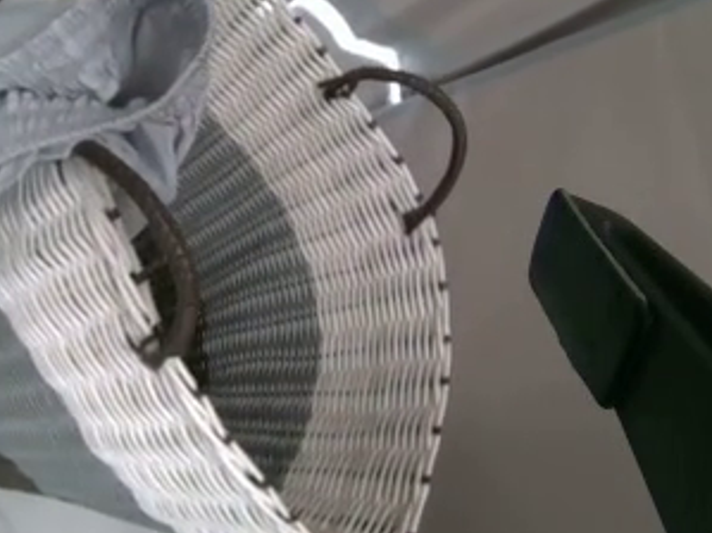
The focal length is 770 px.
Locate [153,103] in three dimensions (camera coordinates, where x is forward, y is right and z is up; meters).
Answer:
(0.408, -0.110, 0.089)

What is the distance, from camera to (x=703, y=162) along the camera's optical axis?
1.164 metres

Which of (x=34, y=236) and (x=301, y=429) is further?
(x=301, y=429)

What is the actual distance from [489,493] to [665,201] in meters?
0.481

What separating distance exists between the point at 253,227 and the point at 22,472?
32.4 cm

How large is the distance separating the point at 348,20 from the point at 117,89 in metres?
1.189

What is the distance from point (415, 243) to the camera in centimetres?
70.3

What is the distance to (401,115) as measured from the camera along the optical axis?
4.788 feet

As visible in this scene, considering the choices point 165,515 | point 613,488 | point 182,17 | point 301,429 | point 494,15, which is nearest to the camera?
point 182,17

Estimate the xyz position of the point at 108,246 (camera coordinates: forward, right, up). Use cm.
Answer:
(43.7, -14.5, 1.2)

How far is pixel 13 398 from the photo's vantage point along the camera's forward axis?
0.571 m

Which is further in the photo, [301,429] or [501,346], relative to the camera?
[501,346]

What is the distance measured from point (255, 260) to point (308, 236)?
71mm

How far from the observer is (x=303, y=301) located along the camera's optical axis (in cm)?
77.1

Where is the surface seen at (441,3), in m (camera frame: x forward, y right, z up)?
(1.501, 0.153, 0.495)

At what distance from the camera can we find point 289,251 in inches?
30.54

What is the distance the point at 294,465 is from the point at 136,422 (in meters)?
0.230

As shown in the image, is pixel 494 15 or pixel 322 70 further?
pixel 494 15

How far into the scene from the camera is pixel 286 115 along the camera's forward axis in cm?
70.1

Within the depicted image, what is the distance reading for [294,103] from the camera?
691 mm

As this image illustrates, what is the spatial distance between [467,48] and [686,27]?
436 millimetres

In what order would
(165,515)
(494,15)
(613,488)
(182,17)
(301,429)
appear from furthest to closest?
(494,15), (613,488), (301,429), (165,515), (182,17)

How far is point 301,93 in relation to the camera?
682 mm
